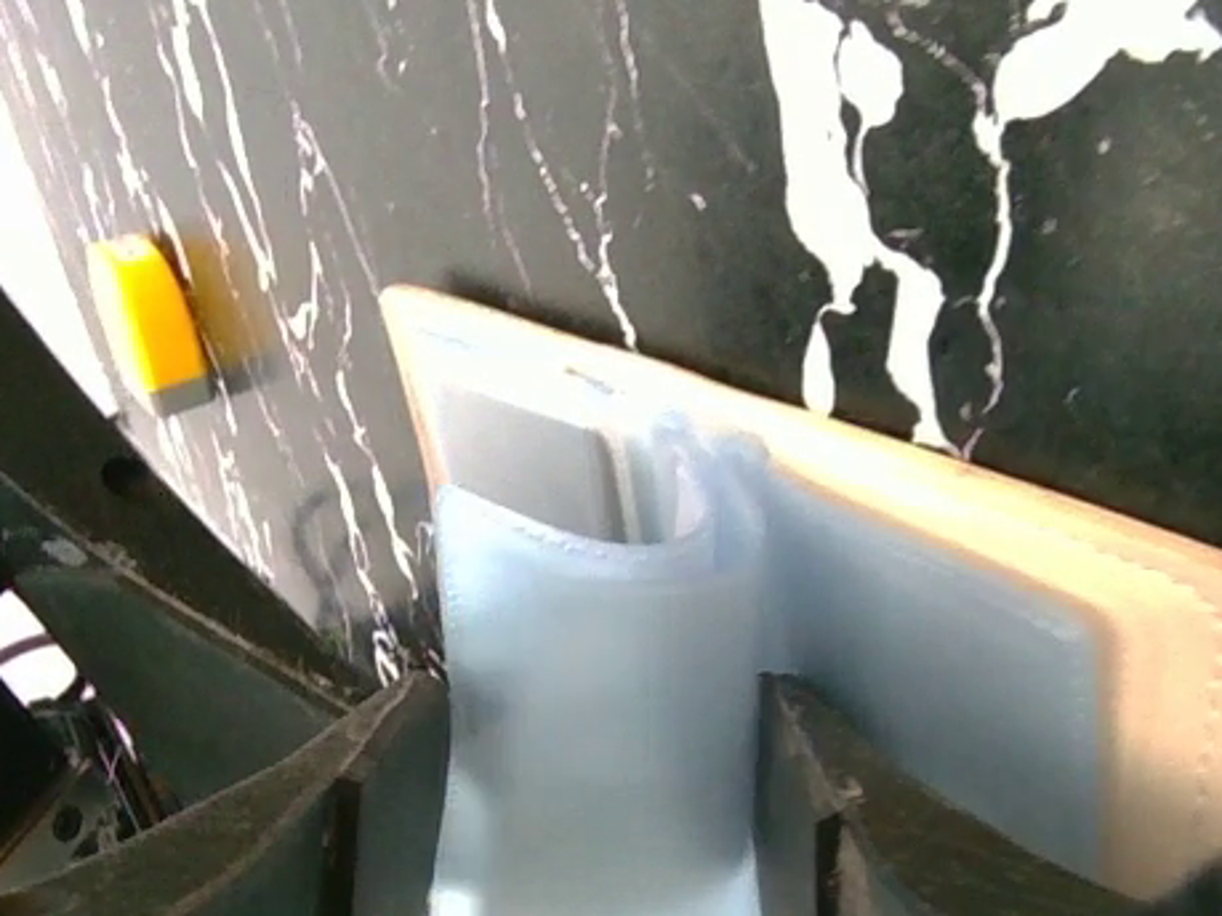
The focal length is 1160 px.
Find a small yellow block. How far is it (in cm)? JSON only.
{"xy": [137, 283], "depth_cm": 36.1}
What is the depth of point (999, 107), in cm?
9.3
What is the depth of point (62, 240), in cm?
55.2
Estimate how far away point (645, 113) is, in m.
0.132
